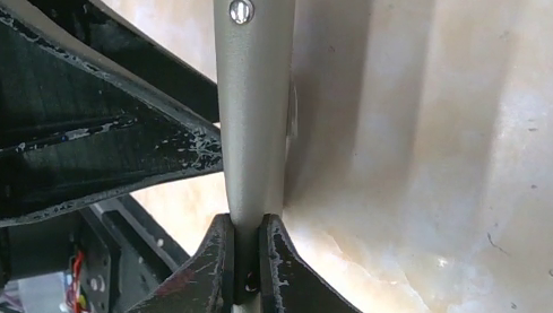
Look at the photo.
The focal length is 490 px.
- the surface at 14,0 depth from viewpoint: 13.4 cm
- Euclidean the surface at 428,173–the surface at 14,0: 13.1 cm
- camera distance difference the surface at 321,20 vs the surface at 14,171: 3.0 cm
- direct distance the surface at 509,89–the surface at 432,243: 5.2 cm
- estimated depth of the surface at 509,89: 13.0 cm
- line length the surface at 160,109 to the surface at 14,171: 5.1 cm
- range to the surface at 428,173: 15.2 cm
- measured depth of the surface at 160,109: 15.6 cm
